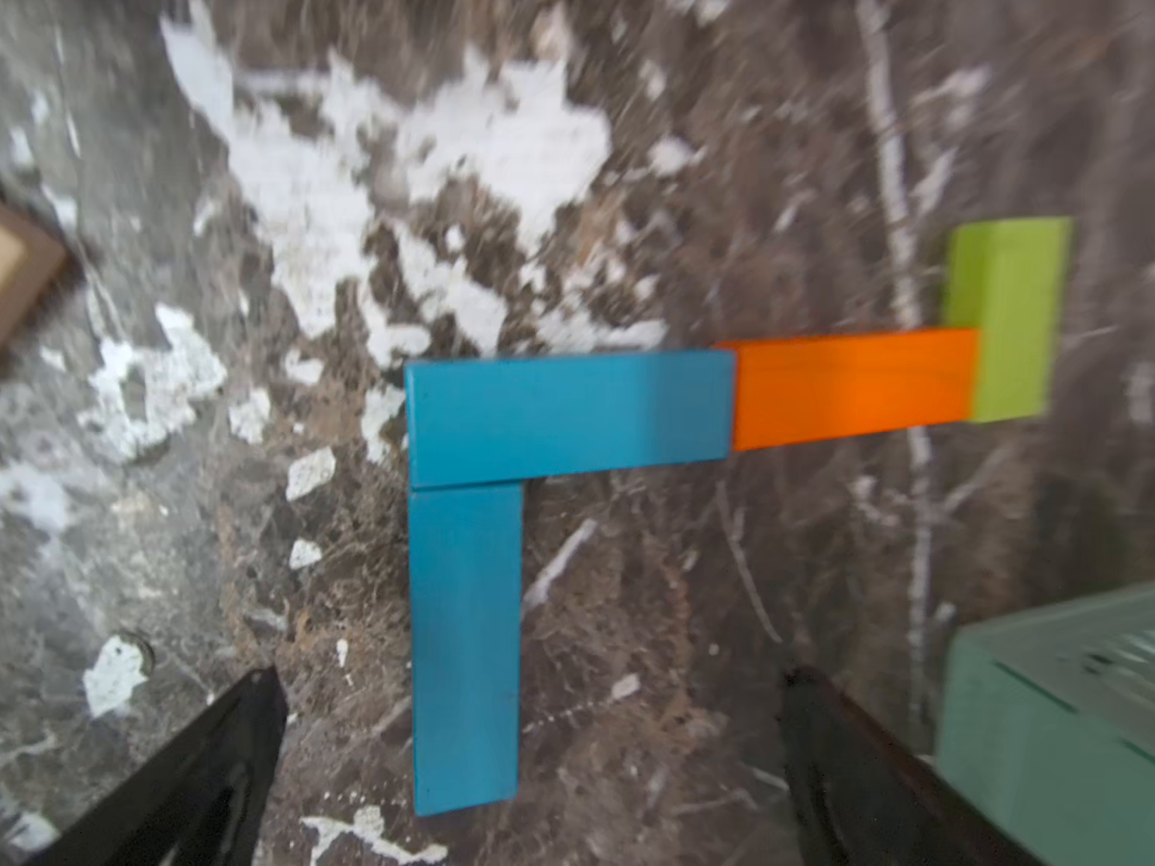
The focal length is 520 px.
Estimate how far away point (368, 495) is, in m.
0.142
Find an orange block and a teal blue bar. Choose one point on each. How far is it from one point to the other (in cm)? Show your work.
Orange block: at (816, 386), depth ≈ 15.3 cm
Teal blue bar: at (465, 522), depth ≈ 13.4 cm
Difference in the image plane ≈ 10.6 cm
Depth difference = 15.3 − 13.4 = 1.9 cm
Total distance = √(difference in the image plane² + depth difference²) = √(10.6² + 1.9²) = 10.8 cm
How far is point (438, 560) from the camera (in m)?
0.135
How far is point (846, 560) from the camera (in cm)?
18.7
